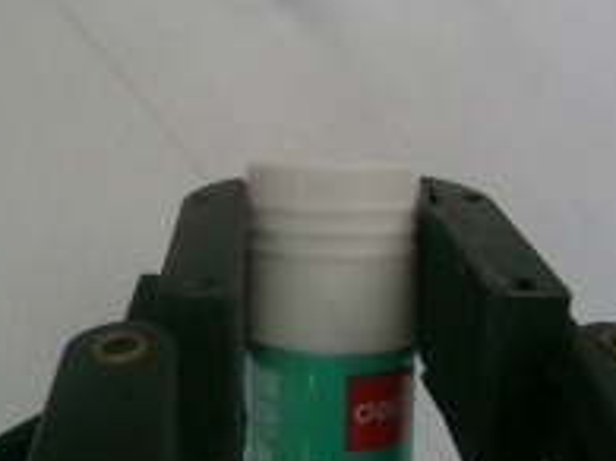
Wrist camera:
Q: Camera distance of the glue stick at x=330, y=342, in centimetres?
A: Approx. 9.2 centimetres.
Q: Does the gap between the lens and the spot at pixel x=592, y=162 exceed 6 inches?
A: Yes.
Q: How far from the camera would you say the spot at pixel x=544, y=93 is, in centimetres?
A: Approx. 23.7 centimetres.
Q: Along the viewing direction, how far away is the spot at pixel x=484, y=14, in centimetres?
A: Approx. 25.0 centimetres.
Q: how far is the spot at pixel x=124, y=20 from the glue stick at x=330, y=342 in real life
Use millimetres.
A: Approx. 184 millimetres.
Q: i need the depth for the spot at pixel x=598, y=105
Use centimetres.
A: Approx. 23.6 centimetres.
